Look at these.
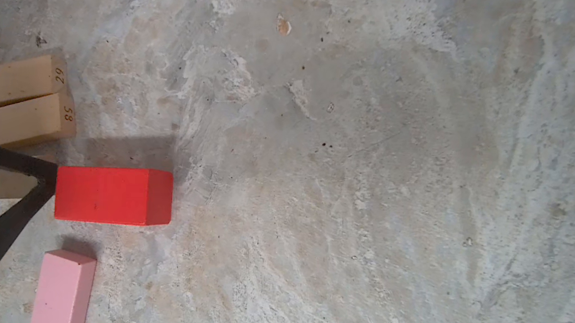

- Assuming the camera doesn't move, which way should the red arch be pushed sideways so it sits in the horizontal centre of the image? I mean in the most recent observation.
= right
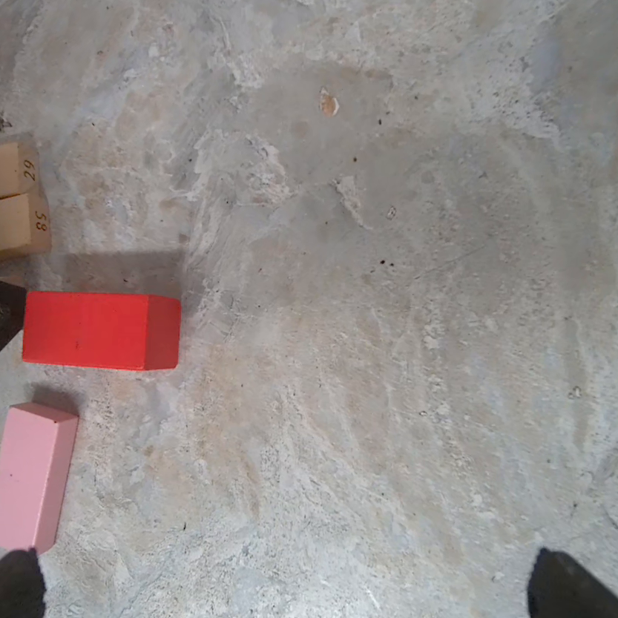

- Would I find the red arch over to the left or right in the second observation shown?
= left
